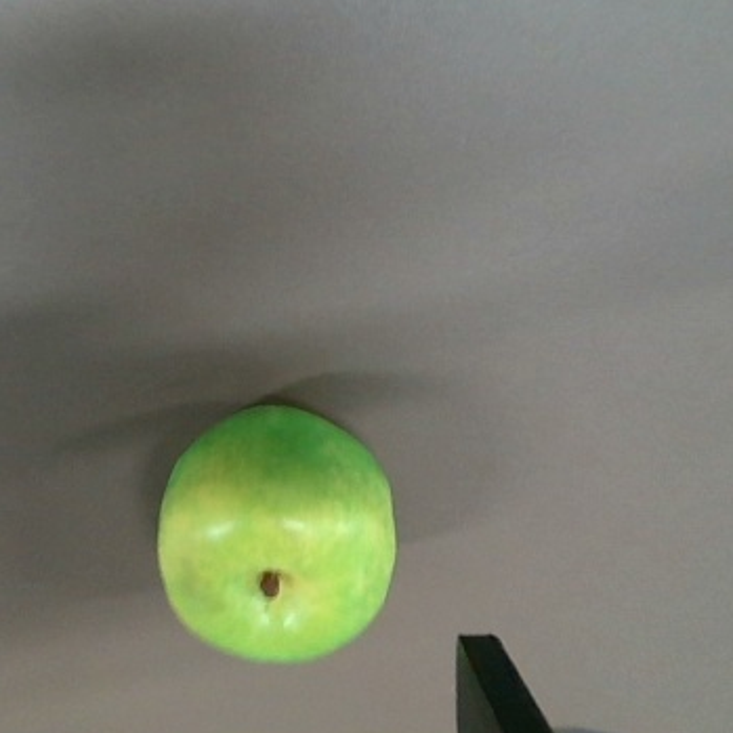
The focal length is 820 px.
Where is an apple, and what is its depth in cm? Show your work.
Position in the image: (278, 536)
Edge pixels: (277, 406), (277, 660)
Size in the image = 660 − 406 = 254 px
Actual size ≈ 8.5 cm
Depth = focal length × actual size ÷ size in the image = 820 × 8.5 ÷ 254 = 27.4 cm
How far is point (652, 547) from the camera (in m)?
0.329
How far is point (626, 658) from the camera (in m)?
0.356
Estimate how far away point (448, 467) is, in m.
0.311
